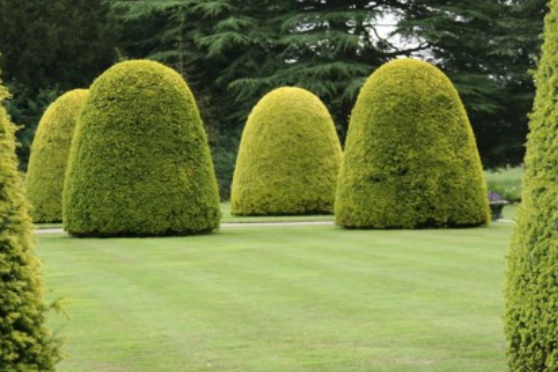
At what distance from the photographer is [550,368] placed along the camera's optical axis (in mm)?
6112

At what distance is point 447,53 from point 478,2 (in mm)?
2342

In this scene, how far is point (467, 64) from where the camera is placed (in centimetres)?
4274

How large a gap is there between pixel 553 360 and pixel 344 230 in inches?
648

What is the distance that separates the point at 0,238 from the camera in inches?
193

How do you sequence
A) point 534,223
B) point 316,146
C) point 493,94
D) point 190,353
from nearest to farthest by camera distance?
point 534,223
point 190,353
point 316,146
point 493,94

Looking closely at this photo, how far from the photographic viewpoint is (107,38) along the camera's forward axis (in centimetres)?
4452

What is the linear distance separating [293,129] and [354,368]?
1949 cm

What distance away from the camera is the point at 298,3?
42642mm

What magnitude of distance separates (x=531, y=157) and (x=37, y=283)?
3.03 m

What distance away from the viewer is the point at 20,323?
16.6 ft

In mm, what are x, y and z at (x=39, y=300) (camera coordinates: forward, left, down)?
(5186, 1142, 549)

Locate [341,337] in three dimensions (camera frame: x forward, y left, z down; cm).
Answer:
(948, -55, 133)

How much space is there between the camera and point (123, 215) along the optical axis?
21.7 metres

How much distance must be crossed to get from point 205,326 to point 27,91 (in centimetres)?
3483

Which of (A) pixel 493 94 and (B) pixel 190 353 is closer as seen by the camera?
(B) pixel 190 353

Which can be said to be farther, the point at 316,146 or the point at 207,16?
the point at 207,16

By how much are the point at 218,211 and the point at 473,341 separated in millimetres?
13874

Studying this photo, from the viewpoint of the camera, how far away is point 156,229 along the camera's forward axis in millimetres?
21754

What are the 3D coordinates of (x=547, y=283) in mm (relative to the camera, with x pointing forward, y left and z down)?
(6166, -1536, 556)

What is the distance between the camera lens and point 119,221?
856 inches

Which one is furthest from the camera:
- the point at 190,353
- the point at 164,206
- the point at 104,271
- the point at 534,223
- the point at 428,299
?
the point at 164,206

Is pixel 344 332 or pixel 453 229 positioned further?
pixel 453 229
